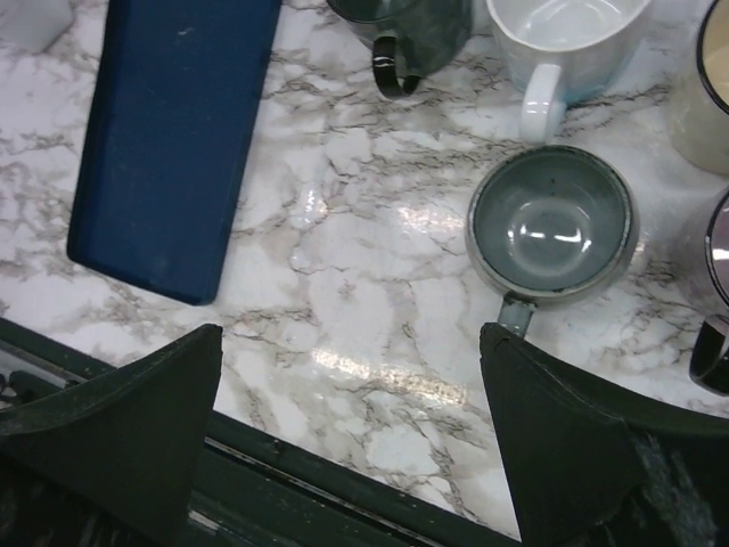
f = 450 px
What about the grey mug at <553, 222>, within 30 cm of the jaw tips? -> Yes.
